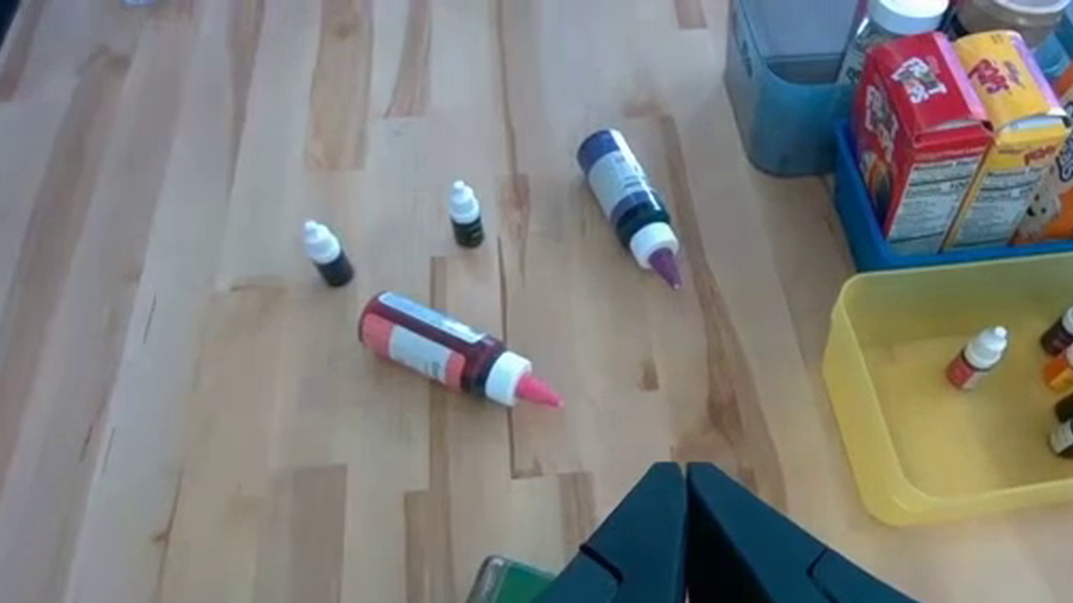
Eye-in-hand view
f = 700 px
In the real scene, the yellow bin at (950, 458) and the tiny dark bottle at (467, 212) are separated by 12 inches, point to point.
